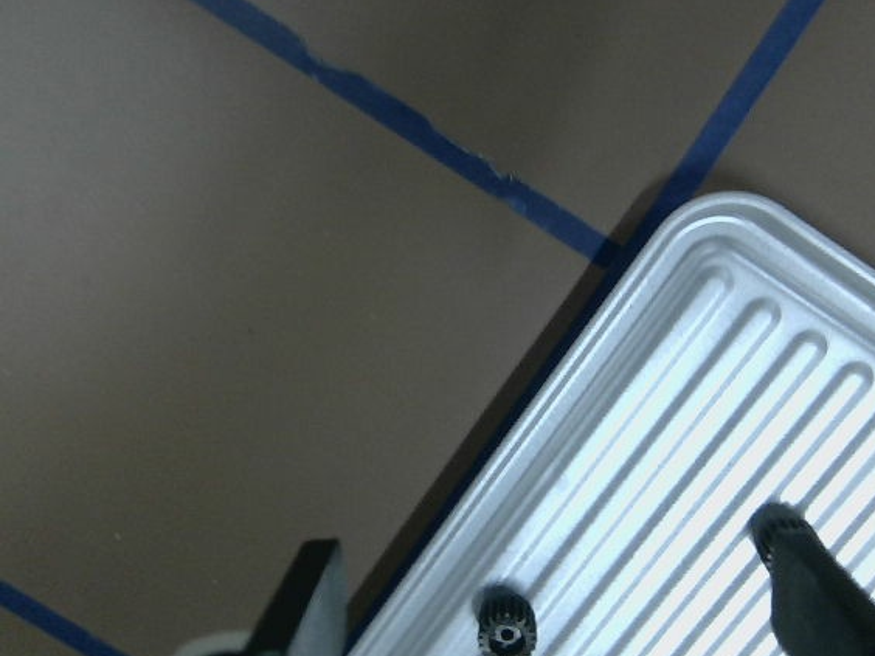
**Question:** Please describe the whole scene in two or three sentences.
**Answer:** A silver metal tray with raised ridges lies on a plain brownish surface marked with strips of blue tape. A small dark round object with a lighter centre sits on the tray near the bottom of the view. Dark, blurry gripper fingers come into view along the lower edge.

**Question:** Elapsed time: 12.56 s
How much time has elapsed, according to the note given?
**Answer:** 12.56 s

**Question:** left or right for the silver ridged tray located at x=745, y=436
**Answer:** right

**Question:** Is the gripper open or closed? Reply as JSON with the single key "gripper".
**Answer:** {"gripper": "open"}

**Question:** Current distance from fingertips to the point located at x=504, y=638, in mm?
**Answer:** 128

